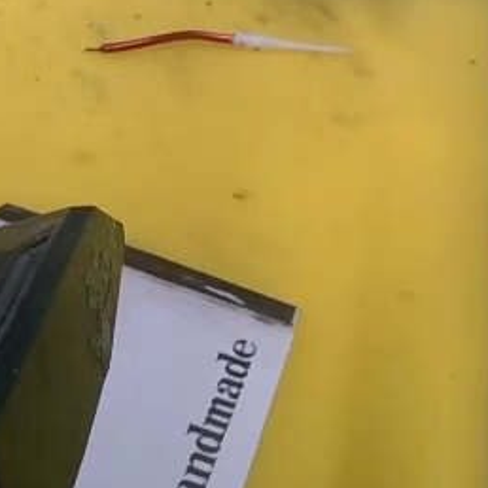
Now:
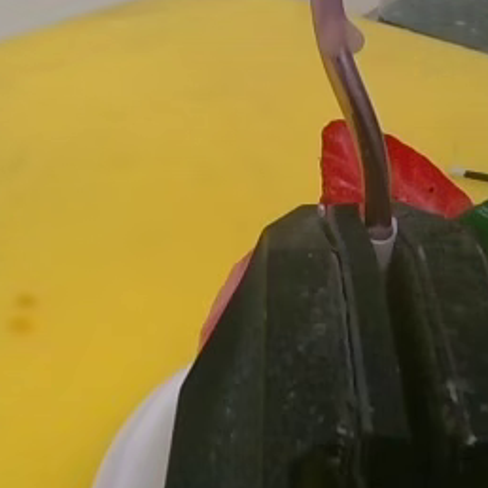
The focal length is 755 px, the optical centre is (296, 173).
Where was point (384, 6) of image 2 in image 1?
out of view
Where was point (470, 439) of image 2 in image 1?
on the gripper
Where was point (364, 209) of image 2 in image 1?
out of view
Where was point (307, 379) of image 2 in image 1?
out of view
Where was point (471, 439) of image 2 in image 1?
on the gripper
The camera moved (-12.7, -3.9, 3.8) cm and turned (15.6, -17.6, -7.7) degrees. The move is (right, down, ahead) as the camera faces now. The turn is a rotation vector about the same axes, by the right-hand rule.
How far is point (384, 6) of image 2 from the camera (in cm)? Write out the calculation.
In image 1: out of view, so can't triangulate
Estimated depth ≈ 47.7 cm
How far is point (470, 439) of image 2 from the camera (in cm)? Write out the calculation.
In image 1: it moves with the camera, so can't triangulate
Estimated depth ≈ 5.8 cm
